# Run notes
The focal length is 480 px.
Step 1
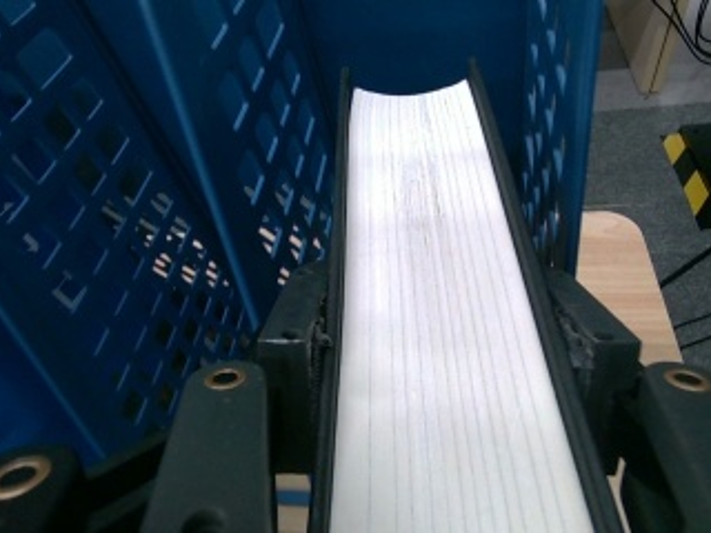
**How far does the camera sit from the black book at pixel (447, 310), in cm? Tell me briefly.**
I'd say 8.3 cm.

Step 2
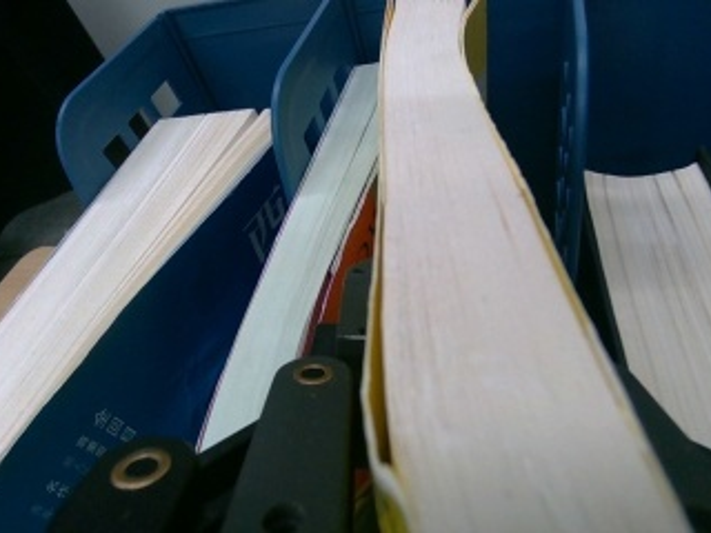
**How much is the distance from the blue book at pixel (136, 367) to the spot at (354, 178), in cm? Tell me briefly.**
About 8.6 cm.

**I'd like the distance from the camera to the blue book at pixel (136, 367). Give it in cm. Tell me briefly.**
The camera is 14.7 cm from the blue book at pixel (136, 367).

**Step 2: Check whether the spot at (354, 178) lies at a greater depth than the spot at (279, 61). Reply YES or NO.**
NO

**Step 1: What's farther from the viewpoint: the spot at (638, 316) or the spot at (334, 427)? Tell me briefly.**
The spot at (638, 316) is the more distant one.

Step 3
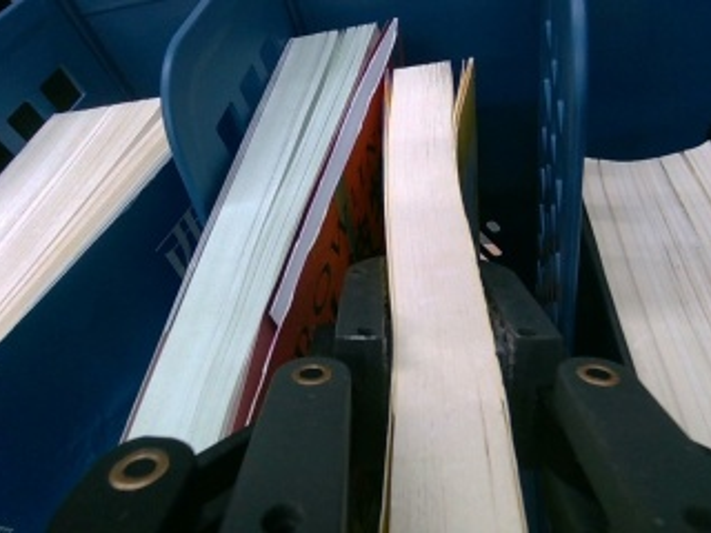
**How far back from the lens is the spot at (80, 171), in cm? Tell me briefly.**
That's 14.2 cm.

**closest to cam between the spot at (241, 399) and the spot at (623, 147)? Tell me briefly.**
The spot at (241, 399).

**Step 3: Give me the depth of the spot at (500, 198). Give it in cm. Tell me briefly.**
Close to 21.4 cm.

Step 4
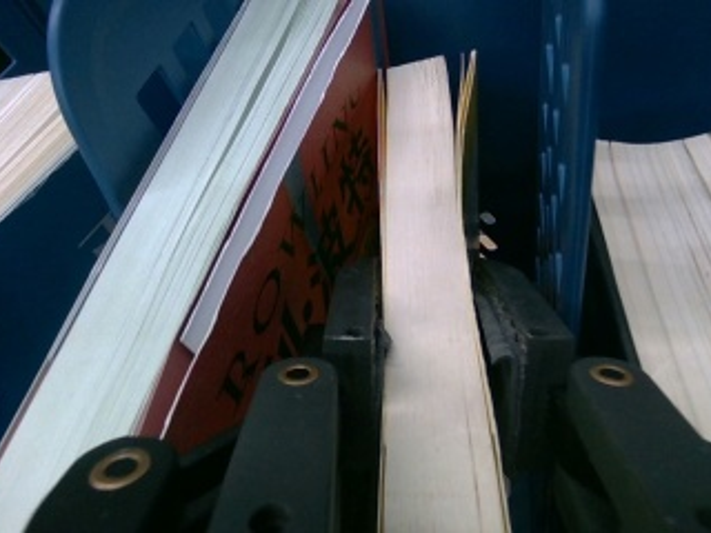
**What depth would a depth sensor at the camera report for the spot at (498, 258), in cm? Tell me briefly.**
Around 22.5 cm.

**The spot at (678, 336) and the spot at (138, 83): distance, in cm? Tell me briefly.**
They're about 11.3 cm apart.

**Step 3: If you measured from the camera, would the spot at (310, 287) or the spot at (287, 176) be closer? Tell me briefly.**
That's the spot at (310, 287).

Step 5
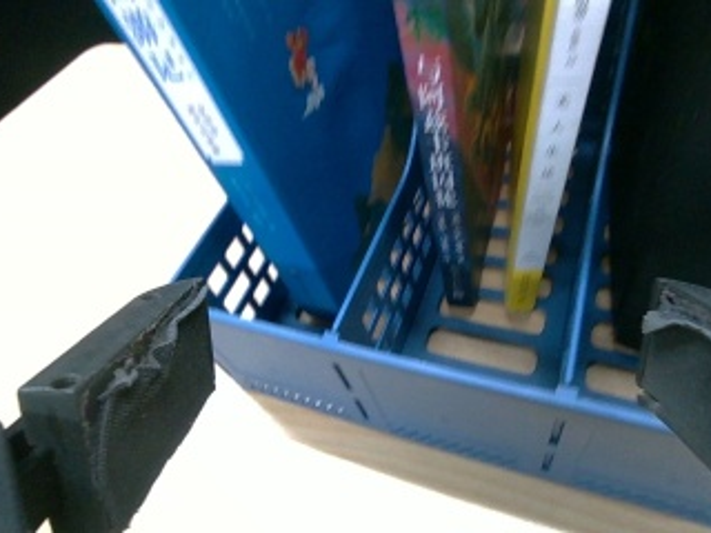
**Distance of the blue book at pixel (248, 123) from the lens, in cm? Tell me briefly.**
I'd estimate 18.1 cm.

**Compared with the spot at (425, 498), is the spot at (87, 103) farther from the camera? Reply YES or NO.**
YES

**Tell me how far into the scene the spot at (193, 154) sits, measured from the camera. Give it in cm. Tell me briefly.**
Its depth is about 43.1 cm.

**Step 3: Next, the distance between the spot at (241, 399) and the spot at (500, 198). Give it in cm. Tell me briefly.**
roughly 16.4 cm

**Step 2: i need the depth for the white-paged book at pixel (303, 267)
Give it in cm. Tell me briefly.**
About 12.9 cm from the camera.

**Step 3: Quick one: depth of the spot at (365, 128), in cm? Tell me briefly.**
Its depth is about 11.4 cm.

